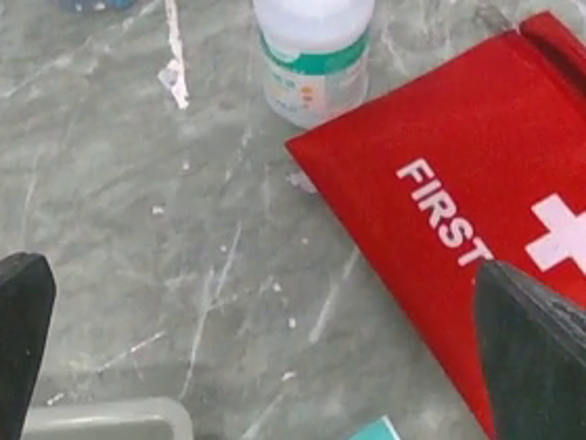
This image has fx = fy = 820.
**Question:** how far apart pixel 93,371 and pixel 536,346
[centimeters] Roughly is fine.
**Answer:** About 23 centimeters apart.

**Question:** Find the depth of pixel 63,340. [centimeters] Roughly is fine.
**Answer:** Approximately 32 centimeters.

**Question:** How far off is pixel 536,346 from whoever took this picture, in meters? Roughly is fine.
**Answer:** I'd say 0.12 meters.

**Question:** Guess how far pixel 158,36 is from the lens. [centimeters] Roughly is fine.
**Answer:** The depth is 38 centimeters.

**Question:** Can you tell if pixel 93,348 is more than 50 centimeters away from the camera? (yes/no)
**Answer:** No.

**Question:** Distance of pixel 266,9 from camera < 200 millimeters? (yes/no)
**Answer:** No.

